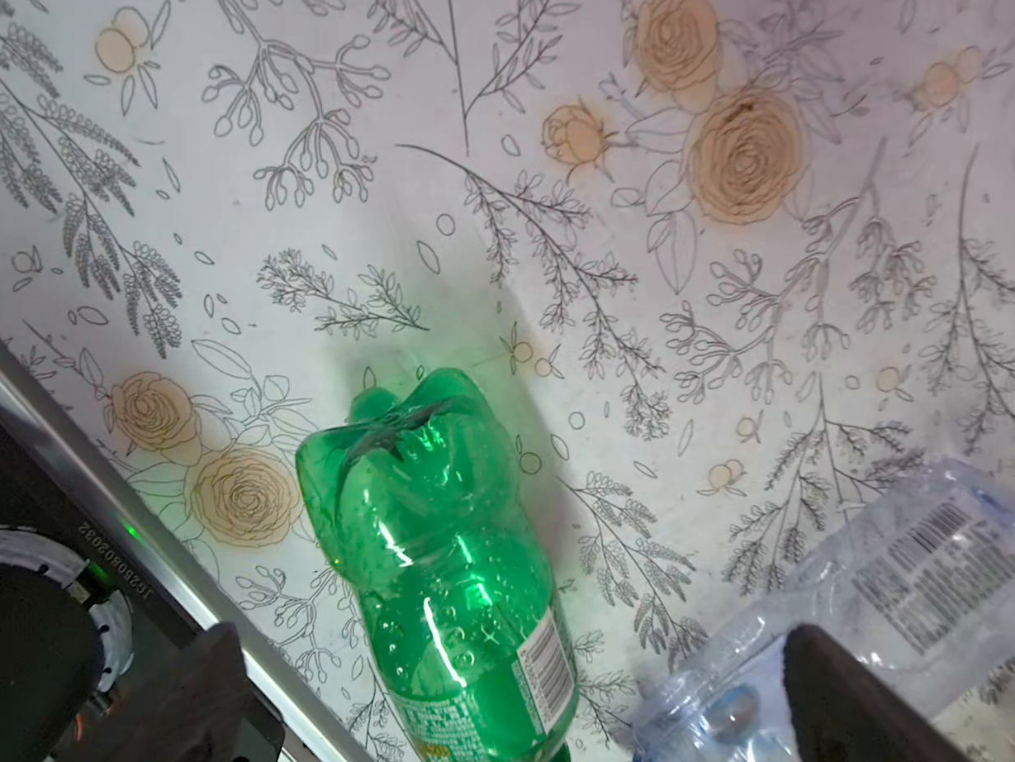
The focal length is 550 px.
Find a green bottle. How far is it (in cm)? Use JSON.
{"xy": [410, 475], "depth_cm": 14.2}
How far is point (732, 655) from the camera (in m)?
0.22
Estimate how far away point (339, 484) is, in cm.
14.5
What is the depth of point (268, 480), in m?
0.20
